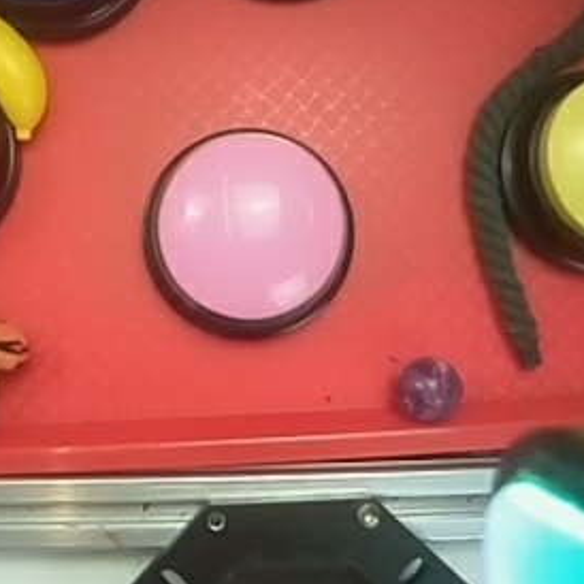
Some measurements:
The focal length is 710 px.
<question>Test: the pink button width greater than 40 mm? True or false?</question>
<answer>true</answer>
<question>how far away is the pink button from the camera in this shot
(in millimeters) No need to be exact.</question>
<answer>272 mm</answer>
